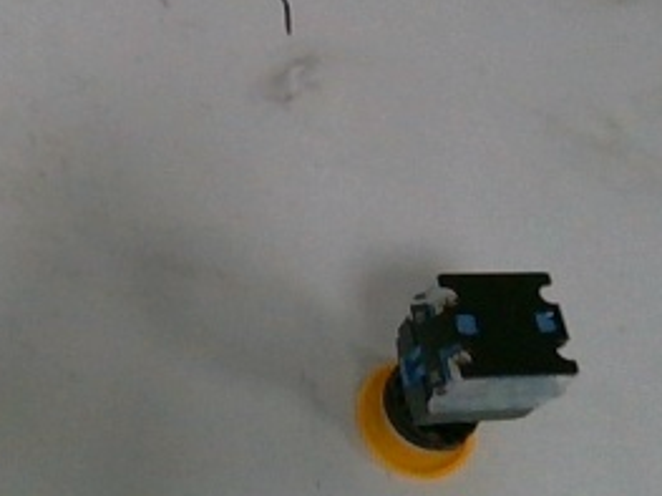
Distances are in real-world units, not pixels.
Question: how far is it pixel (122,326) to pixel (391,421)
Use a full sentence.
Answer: The 3D distance between pixel (122,326) and pixel (391,421) comes to 9.0 cm.

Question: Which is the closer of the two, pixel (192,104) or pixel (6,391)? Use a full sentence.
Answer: Comparing pixel (192,104) and pixel (6,391), the smaller distance from the camera belongs to pixel (6,391).

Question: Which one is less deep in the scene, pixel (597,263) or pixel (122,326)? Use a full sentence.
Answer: Comparing how far pixel (597,263) and pixel (122,326) are from the camera, the nearer is pixel (122,326).

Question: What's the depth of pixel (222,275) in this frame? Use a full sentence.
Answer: From the lens, pixel (222,275) is about 34.1 cm away.

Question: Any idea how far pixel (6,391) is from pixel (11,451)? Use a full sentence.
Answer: The straight-line distance between pixel (6,391) and pixel (11,451) is 1.9 cm.

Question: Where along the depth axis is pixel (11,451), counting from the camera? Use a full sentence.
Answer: Measured from the camera, pixel (11,451) is 29.3 cm away.

